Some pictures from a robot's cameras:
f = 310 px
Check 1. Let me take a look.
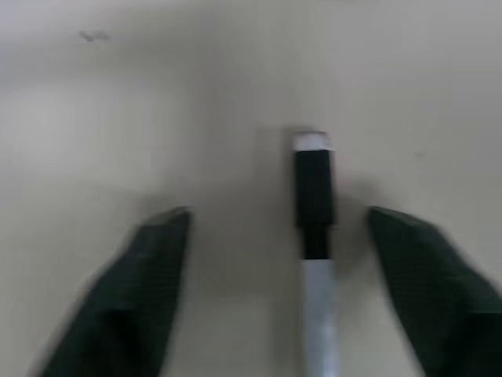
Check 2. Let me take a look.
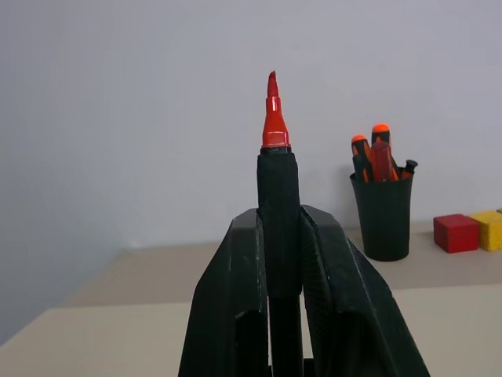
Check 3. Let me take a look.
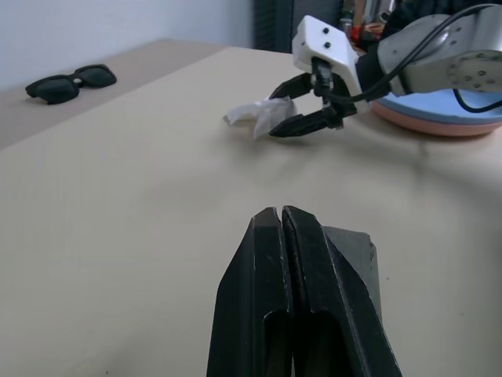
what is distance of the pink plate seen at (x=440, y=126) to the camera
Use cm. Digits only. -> 36.2
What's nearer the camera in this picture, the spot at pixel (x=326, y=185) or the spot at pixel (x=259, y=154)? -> spot at pixel (x=326, y=185)
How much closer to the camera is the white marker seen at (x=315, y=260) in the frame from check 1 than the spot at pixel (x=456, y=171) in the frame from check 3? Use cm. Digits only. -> 22.4
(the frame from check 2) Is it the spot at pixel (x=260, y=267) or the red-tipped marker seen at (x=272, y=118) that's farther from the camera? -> red-tipped marker seen at (x=272, y=118)
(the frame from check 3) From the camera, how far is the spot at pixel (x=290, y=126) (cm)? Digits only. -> 35.9
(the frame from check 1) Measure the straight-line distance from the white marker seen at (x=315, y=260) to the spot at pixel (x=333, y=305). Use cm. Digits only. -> 1.4
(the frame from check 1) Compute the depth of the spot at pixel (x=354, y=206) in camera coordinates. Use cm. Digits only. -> 9.9
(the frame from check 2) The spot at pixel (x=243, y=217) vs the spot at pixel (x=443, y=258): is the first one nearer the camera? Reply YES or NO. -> YES.
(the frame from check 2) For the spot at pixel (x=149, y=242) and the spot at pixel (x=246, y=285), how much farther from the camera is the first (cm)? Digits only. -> 57.7
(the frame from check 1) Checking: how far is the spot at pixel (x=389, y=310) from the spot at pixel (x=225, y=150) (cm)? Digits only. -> 7.1
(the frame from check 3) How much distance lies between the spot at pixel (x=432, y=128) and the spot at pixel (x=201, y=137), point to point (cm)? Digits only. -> 27.5
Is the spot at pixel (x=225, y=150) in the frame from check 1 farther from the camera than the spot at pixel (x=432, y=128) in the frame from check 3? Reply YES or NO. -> NO.
